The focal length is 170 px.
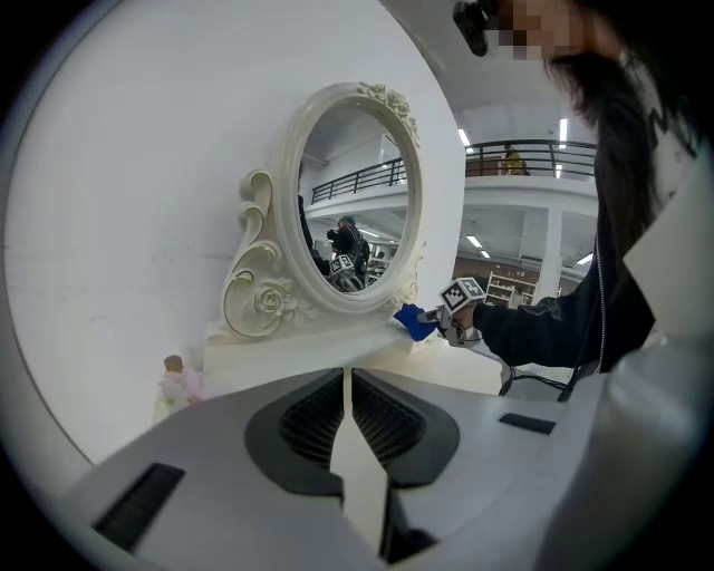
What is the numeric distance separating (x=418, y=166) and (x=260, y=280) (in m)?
0.623

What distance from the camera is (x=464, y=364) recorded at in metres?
0.526

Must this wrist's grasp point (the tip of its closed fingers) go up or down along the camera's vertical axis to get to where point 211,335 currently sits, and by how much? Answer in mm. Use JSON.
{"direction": "down", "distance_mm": 38}

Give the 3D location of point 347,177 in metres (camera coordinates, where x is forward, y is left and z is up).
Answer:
(0.397, 0.016, 0.281)

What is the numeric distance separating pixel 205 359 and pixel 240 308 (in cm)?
11.0

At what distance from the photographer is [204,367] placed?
0.654ft

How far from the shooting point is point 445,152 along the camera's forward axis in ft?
2.188

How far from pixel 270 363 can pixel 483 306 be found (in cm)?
45.3

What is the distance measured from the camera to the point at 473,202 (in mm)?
2383

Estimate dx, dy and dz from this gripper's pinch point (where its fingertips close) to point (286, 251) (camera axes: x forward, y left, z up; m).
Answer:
(0.194, 0.136, 0.117)

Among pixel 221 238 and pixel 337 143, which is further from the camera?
pixel 337 143

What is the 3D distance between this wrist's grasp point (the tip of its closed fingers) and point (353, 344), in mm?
299

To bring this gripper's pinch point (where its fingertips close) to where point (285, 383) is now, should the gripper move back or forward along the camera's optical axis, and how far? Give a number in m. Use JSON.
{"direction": "back", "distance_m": 0.029}

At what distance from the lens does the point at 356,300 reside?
463 millimetres

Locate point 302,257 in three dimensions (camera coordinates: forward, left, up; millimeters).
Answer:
(327, 101, 56)

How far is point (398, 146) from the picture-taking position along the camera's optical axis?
0.477 m

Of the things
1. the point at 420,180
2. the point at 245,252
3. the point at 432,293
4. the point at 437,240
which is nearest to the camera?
the point at 245,252

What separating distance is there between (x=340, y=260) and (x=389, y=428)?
1.299ft

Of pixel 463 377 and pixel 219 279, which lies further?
pixel 463 377

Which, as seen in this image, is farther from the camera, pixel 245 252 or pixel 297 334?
pixel 297 334

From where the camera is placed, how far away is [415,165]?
512 mm

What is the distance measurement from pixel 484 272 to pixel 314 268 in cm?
596.6

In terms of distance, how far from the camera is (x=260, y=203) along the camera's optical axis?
9.92 inches

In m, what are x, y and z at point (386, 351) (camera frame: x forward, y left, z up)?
(0.547, -0.113, -0.229)

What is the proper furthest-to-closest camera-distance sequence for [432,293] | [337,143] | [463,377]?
[432,293], [463,377], [337,143]

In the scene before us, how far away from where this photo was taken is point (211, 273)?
27.0 cm

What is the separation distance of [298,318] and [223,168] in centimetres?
34.4
